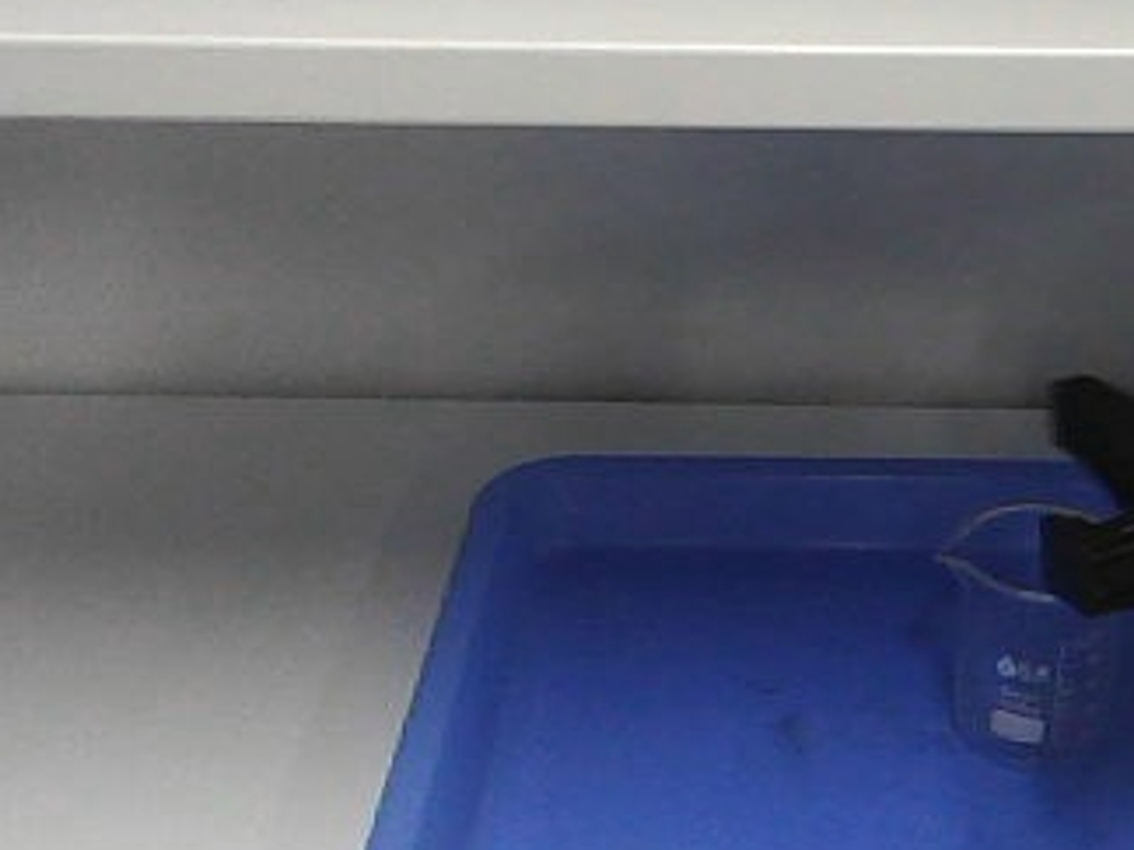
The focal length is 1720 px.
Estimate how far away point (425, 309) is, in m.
0.805
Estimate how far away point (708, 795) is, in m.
0.567
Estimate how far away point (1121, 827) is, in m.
0.554
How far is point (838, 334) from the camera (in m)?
0.811
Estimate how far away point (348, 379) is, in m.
0.820
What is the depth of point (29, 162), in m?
0.783
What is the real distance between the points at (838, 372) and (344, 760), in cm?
32.2
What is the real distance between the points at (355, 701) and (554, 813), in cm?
9.8
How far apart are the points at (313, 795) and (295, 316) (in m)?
0.297
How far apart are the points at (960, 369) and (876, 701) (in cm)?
24.1
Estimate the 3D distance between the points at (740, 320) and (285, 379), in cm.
21.9
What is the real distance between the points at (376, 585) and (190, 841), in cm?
14.4
